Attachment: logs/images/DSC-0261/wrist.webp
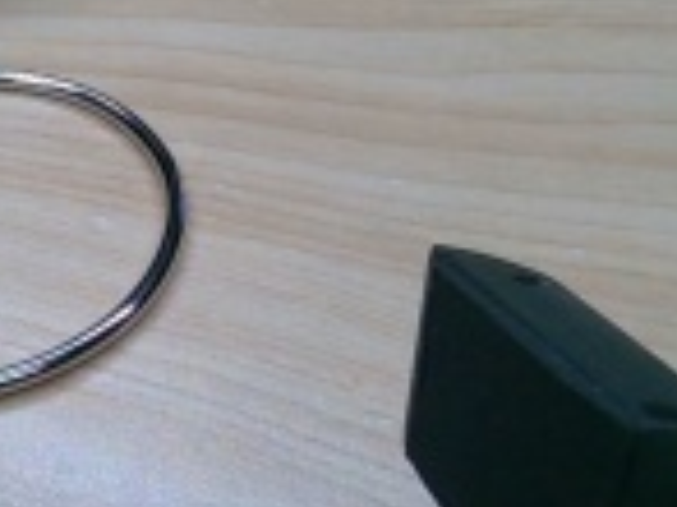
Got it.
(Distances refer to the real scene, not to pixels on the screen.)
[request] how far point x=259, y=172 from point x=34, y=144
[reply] 4.5 cm.
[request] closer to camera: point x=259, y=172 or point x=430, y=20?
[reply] Point x=259, y=172.
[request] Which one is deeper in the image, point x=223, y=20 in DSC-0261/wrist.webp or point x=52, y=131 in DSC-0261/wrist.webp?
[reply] Point x=223, y=20 in DSC-0261/wrist.webp.
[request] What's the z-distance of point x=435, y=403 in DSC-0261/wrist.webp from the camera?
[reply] 10.2 cm.
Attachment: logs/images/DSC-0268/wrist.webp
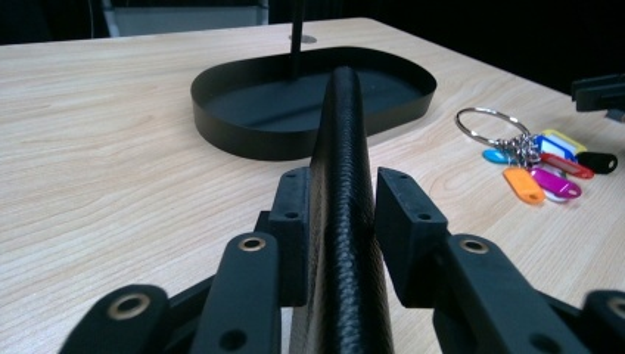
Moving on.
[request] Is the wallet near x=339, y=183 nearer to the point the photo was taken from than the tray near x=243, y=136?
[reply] Yes.
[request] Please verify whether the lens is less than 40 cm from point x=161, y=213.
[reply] Yes.
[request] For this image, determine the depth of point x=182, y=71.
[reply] 39.0 cm.
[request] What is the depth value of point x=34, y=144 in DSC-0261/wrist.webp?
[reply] 19.1 cm.
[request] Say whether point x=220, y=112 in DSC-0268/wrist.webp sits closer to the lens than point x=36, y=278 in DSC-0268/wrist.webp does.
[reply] No.
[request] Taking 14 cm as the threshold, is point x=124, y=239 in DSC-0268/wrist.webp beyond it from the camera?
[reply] Yes.
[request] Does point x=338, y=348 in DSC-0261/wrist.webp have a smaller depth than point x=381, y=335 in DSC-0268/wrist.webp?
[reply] No.
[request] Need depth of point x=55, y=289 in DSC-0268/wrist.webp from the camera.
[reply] 16.7 cm.
